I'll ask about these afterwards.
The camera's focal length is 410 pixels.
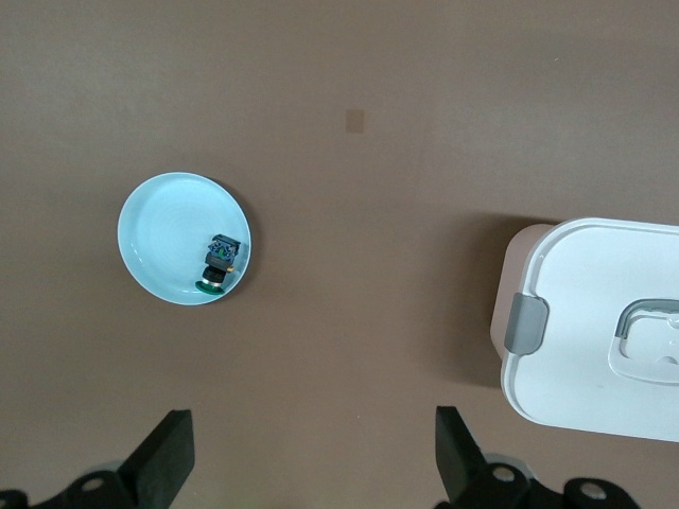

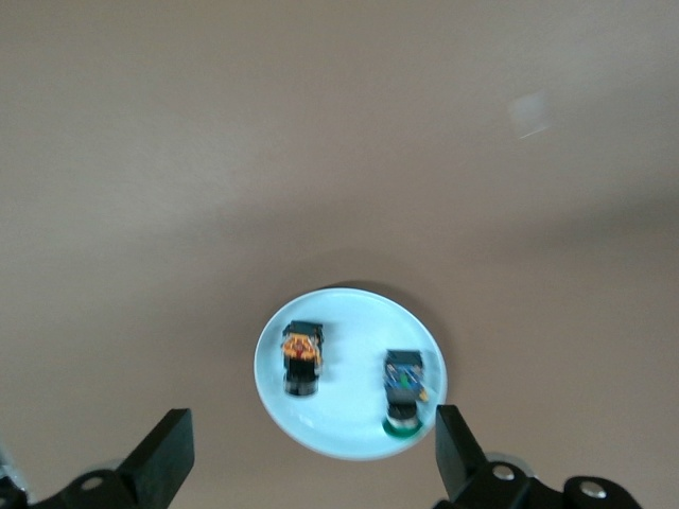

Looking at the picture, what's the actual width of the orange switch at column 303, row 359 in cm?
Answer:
3.7 cm
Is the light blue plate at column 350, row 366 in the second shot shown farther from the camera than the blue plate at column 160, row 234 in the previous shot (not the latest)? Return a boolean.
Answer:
false
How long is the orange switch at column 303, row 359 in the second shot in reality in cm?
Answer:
7.2 cm
